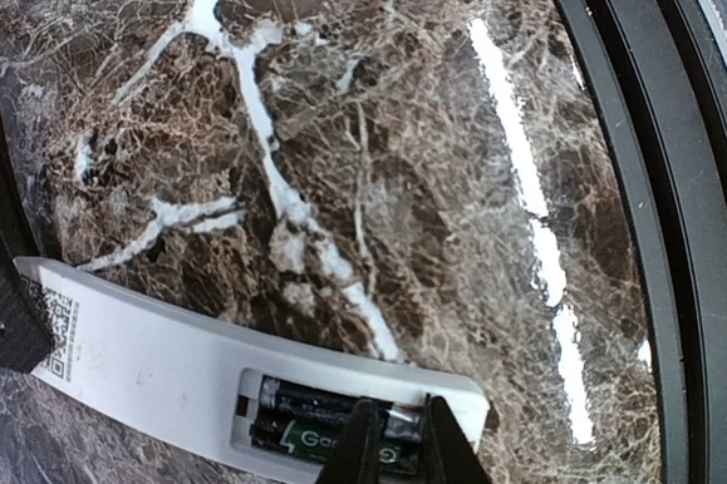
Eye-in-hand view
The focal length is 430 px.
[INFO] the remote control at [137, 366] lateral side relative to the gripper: Left.
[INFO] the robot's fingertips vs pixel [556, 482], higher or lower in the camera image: Higher.
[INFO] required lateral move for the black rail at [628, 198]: Right.
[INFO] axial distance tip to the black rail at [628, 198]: 4 cm.
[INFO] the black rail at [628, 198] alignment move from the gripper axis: 7 cm to the right, 4 cm up.
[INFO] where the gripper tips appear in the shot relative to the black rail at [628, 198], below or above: Below.
